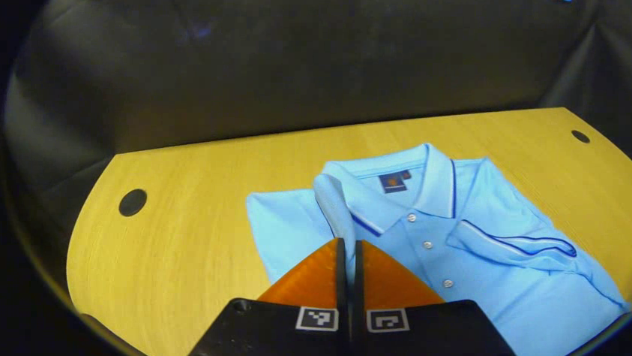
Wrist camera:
**Question:** Say whether pixel x=435, y=279 sits closer to the lens than pixel x=286, y=290 does. (yes/no)
**Answer:** no

**Question:** Depth ordering question: pixel x=531, y=263 in front of pixel x=345, y=144 relative to the camera? (yes/no)
**Answer:** yes

**Question:** How far away does pixel x=455, y=28 sit from the point where this was shot?
**Answer:** approximately 227 mm

**Question:** Give me the depth of pixel x=504, y=164.
**Answer:** approximately 242 mm

